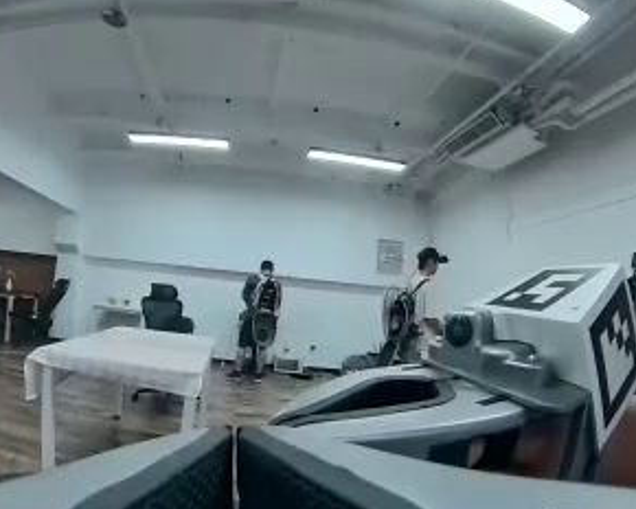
Input: Estimate depth: the surface at <18, 422>. Measure in m.
Output: approx. 1.52 metres
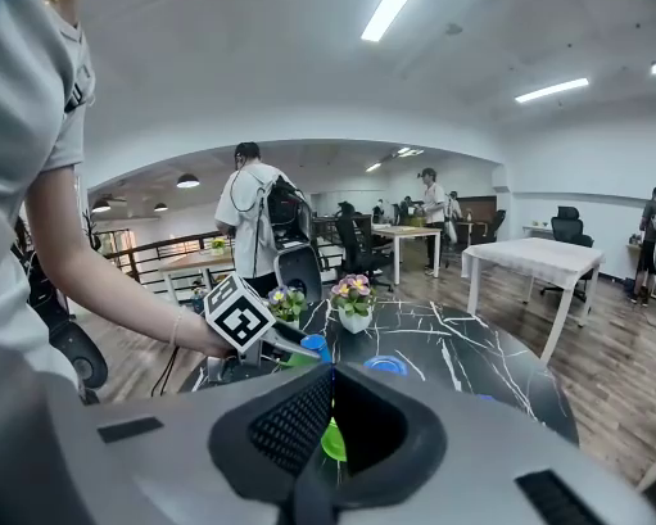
Input: Estimate depth: the surface at <492, 207>. Measure in m.
Output: approx. 3.56 metres
